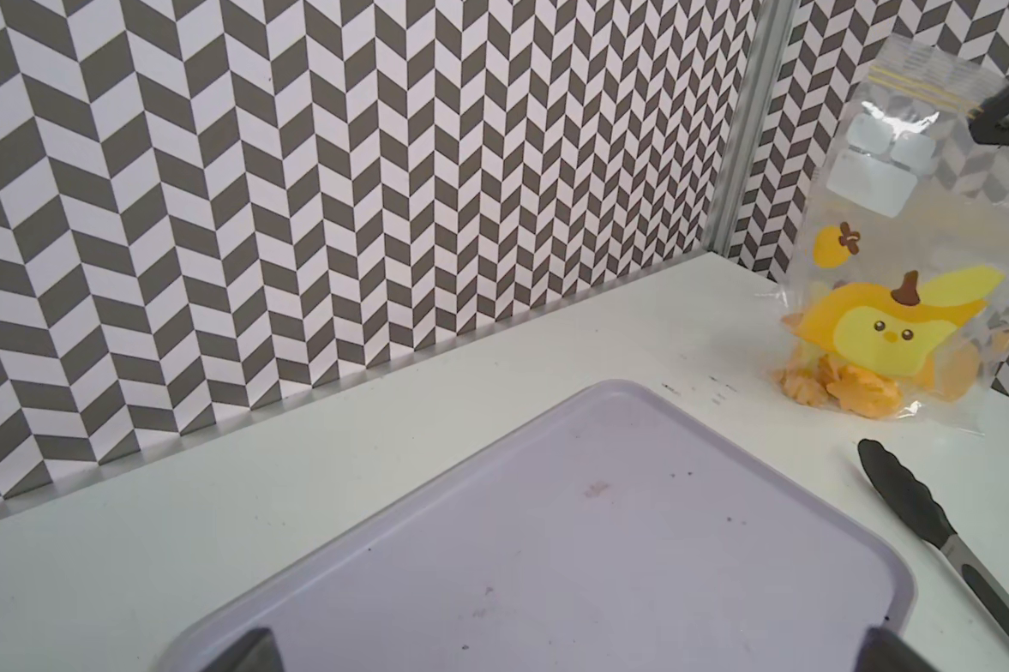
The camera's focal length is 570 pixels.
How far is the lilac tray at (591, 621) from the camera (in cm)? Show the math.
Physical size ≈ 41.4 cm
Opposite edges: (255, 589), (913, 589)
Size in pixels = 913 - 255 = 658 px
Depth = focal length × physical size / size in pixels = 570 × 41.4 / 658 = 35.9 cm
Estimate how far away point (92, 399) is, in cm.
39.7
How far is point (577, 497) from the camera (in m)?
0.42
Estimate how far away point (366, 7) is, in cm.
41.0
